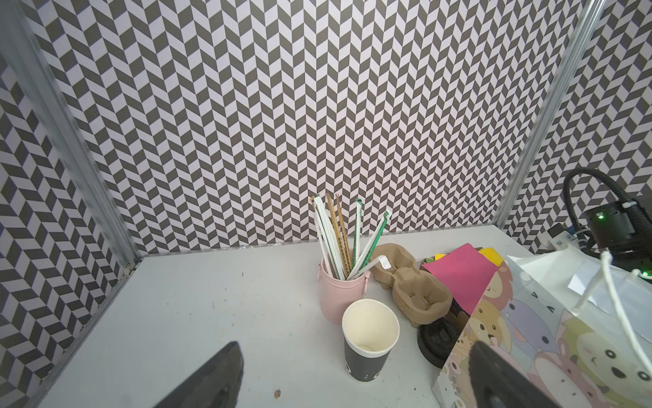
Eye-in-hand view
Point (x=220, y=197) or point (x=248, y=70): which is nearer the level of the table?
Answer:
point (x=220, y=197)
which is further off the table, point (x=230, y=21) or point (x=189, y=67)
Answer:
point (x=230, y=21)
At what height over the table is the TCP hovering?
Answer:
32.0 cm
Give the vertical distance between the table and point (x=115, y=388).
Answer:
0.0 cm
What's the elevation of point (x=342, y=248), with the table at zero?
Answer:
12.4 cm
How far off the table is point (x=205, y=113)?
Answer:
32.1 cm
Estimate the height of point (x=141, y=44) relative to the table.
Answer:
42.7 cm
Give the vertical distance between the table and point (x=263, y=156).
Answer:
23.1 cm
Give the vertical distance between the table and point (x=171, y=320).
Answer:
0.0 cm
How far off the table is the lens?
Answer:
41.3 cm
